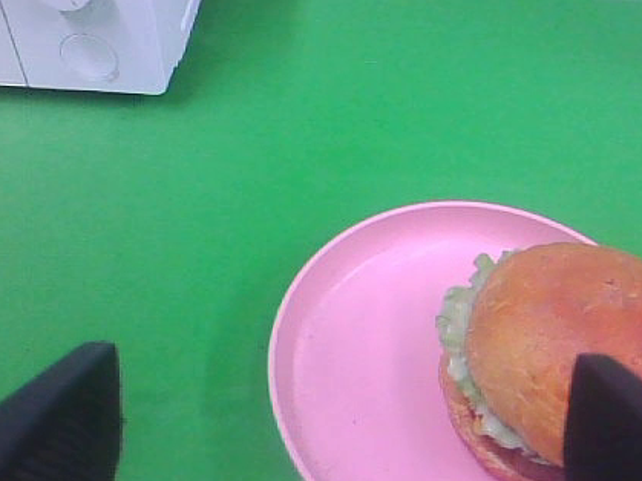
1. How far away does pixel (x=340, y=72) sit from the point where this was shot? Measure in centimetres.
54.8 cm
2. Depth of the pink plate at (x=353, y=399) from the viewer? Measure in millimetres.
385 mm
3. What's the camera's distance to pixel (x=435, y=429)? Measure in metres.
0.376 m
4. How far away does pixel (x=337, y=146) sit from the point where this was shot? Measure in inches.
19.7 in
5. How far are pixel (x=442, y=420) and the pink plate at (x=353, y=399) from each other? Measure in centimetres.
4.5 cm
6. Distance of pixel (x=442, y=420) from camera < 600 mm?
Yes
